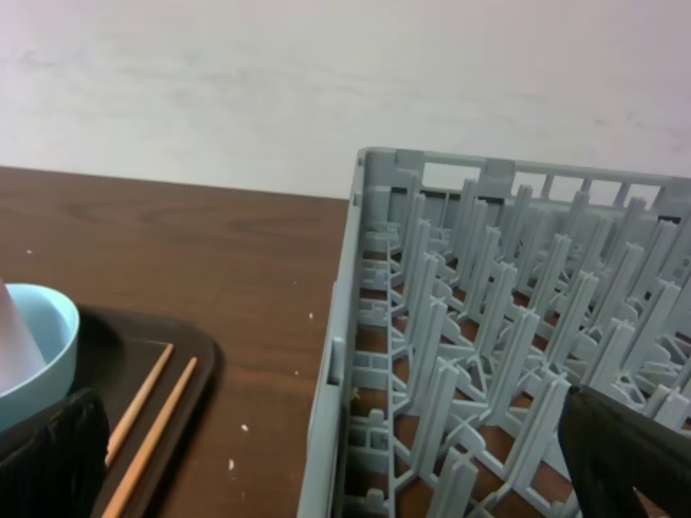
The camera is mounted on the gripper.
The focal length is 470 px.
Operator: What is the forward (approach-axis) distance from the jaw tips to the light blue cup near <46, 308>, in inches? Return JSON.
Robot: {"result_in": 7.9}
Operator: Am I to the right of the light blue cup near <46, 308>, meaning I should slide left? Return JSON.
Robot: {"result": true}
